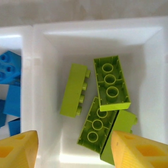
Tell me the sideways offset of the blue legos @ (x=4, y=67) relative to the end effector.
Probably 0.085 m to the left.
How far ahead, along the approach direction, is the blue legos @ (x=4, y=67) from the gripper fingers?
Around 0.093 m forward.
